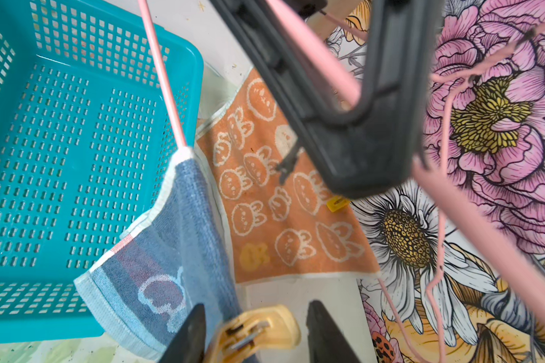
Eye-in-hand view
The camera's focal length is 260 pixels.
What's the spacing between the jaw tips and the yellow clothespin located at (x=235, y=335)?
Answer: 1.3 cm.
